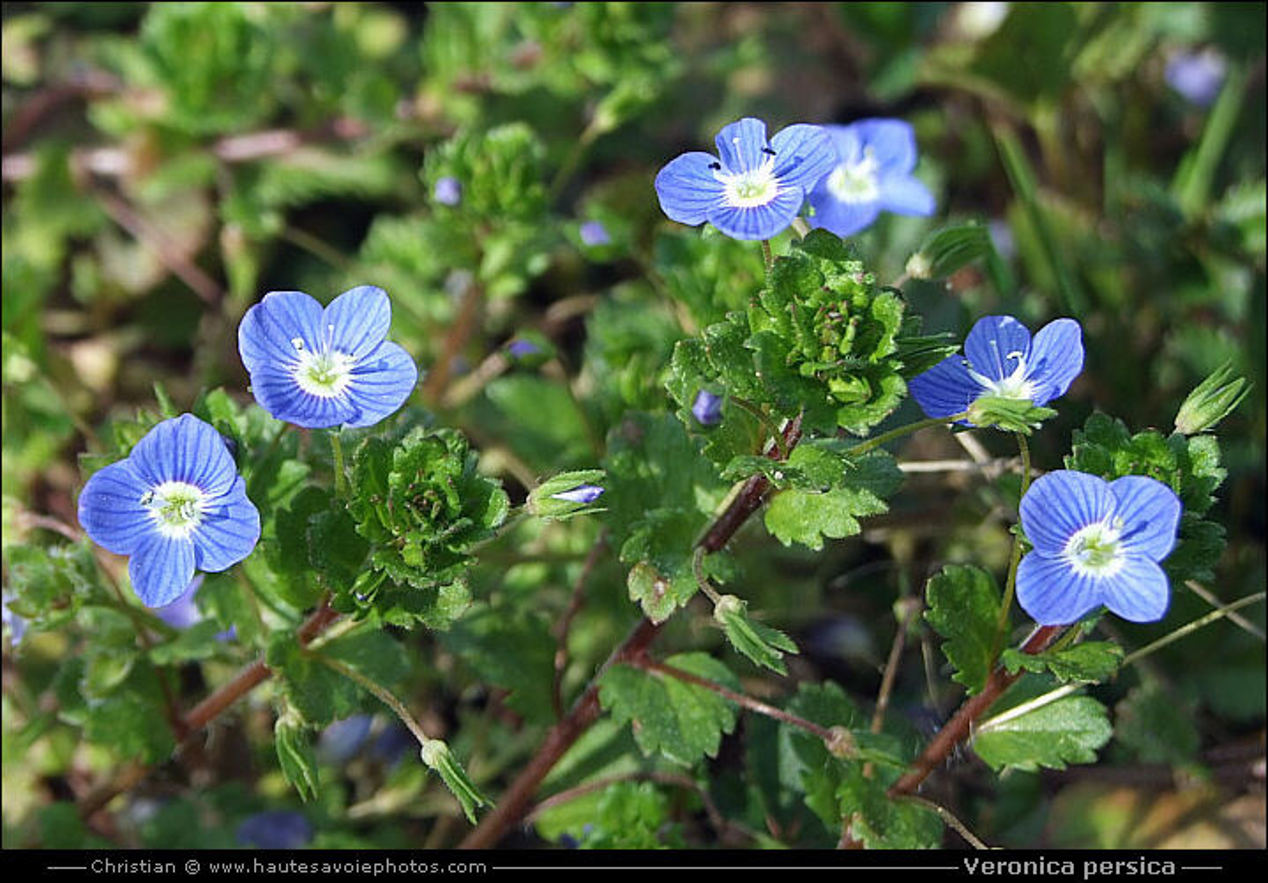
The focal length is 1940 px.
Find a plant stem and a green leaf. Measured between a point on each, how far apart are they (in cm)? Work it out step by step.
Plant stem: pixel (620, 654), depth ≈ 13.0 cm
Green leaf: pixel (832, 502), depth ≈ 11.8 cm
Gap in the image plane ≈ 1.7 cm
Depth gap = 13.0 − 11.8 = 1.2 cm
Total distance = √(gap in the image plane² + depth gap²) = √(1.7² + 1.2²) = 2.1 cm
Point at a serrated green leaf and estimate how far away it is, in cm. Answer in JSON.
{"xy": [671, 707], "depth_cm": 12.8}
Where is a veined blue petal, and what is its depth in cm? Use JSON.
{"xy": [184, 456], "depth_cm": 11.6}
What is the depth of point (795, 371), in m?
0.114
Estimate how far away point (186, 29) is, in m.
0.169
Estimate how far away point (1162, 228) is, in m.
0.172
